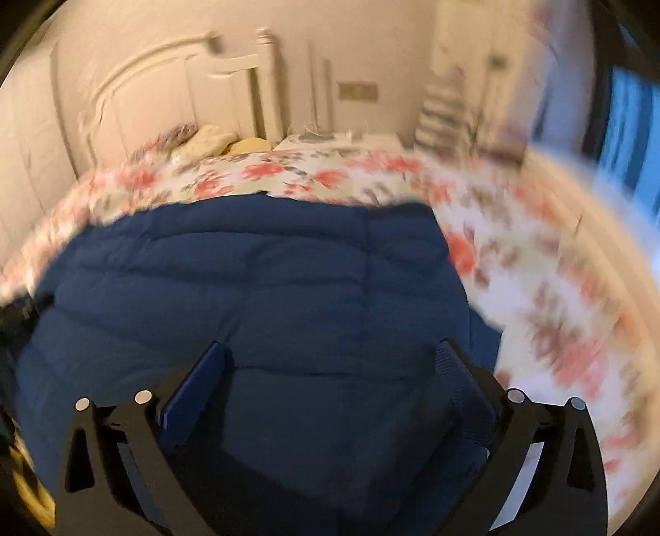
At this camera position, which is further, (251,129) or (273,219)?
(251,129)

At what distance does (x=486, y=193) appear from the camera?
324mm

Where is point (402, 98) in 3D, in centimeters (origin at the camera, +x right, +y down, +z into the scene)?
(31.3, -77.6, 90.5)

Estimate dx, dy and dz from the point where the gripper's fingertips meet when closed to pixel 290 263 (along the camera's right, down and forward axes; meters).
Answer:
(-0.024, -0.042, 0.012)

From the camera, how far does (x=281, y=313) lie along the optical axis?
12.1cm

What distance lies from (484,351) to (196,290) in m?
0.178

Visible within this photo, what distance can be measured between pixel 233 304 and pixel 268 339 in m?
0.029

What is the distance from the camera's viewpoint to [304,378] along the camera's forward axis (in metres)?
0.103

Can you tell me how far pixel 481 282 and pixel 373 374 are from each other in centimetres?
15.9

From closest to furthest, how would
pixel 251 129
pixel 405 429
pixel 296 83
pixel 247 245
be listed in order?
pixel 405 429 < pixel 247 245 < pixel 296 83 < pixel 251 129

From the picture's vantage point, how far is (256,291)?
0.427ft

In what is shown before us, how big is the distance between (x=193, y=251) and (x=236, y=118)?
1.174 meters

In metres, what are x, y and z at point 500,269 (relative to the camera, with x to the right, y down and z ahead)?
(0.168, -0.004, 0.213)

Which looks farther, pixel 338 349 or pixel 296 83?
pixel 296 83

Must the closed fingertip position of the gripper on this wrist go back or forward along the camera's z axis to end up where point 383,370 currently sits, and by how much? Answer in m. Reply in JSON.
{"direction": "back", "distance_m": 0.025}

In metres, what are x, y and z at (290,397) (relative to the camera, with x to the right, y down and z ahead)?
(-0.017, 0.052, 0.097)

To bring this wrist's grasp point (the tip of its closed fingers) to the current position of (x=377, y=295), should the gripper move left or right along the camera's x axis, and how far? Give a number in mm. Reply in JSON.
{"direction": "right", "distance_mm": 22}

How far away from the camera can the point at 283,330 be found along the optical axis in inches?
4.57

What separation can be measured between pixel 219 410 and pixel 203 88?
135.3 cm

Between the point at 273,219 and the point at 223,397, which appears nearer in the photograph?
the point at 223,397

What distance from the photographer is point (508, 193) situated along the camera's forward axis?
0.331 meters

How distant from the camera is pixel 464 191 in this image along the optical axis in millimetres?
325

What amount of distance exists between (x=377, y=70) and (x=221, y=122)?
0.772 metres

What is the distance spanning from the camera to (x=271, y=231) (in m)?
0.162

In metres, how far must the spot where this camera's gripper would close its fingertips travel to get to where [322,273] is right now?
0.038

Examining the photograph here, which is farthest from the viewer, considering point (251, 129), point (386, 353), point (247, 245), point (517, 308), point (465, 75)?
point (251, 129)

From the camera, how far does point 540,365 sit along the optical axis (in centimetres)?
14.0
